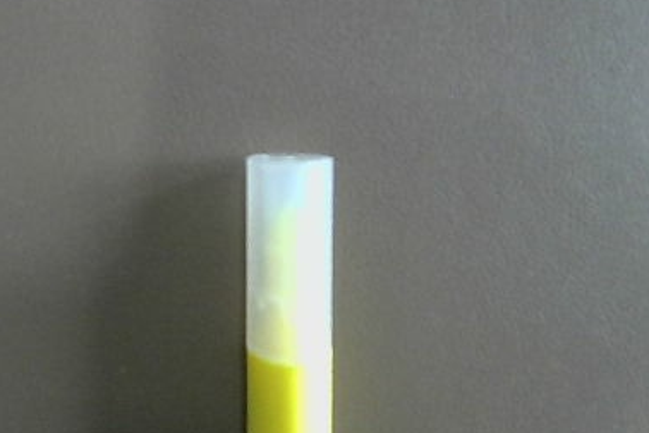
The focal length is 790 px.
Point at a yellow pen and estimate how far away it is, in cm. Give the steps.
Pixel: (289, 366)
Edge pixels: (246, 346), (332, 345)
Span in the image = sqrt((332 - 246)^2 + (346 - 345)^2) = 86 px
Real span: about 1.4 cm
Distance = focal length * real span / span in the image = 790 * 1.4 / 86 = 12.9 cm
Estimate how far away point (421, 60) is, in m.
0.154
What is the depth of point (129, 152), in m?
0.151
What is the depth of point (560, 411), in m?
0.160
